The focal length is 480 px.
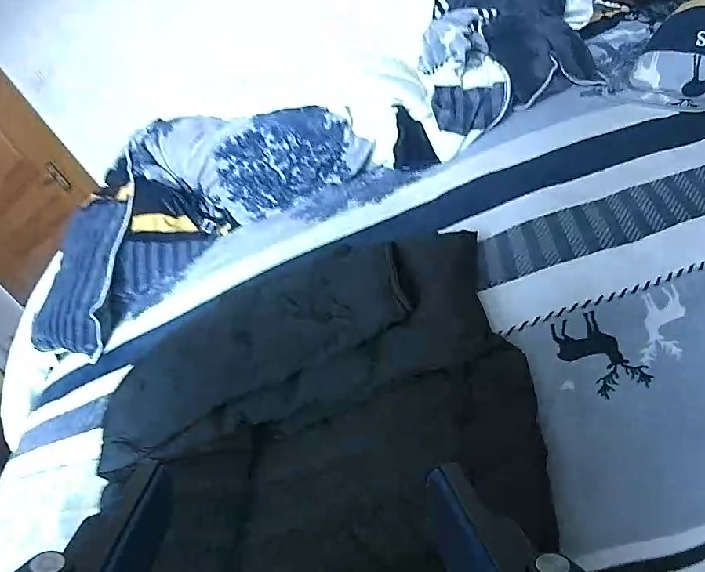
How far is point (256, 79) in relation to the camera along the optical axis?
104.7cm

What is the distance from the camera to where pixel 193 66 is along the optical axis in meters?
1.868

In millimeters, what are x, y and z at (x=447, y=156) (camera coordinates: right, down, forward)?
(172, -233, 834)

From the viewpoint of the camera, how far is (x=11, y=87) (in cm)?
176.8

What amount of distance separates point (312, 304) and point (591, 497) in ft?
1.211

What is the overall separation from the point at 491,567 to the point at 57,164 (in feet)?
8.372

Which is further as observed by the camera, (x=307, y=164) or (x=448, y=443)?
(x=307, y=164)

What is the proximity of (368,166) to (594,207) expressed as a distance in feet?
1.616

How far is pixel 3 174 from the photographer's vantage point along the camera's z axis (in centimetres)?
201.5

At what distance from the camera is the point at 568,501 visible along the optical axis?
1.007 feet

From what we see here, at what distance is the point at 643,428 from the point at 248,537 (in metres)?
0.345

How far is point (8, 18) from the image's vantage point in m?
1.571

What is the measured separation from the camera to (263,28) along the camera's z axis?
1.801 meters

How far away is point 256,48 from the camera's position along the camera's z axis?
184.7cm

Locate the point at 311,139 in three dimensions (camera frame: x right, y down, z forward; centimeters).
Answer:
(-7.7, -29.8, 94.8)

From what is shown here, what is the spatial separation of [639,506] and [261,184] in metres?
0.923

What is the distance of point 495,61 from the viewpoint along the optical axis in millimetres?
807

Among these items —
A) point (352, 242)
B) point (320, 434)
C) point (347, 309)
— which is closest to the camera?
point (320, 434)

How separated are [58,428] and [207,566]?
27.79 inches

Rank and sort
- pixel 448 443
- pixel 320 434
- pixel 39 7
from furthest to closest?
pixel 39 7 → pixel 320 434 → pixel 448 443

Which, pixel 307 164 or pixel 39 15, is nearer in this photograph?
pixel 307 164

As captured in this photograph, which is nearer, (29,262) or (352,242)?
(352,242)

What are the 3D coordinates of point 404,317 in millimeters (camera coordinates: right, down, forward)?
(54, 32, 499)
